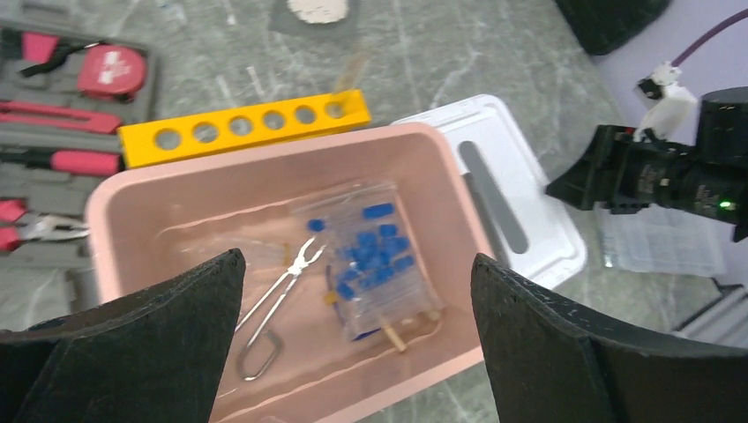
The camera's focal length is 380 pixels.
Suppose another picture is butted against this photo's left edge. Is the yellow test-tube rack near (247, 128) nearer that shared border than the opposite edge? yes
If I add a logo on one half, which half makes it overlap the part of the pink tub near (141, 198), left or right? left
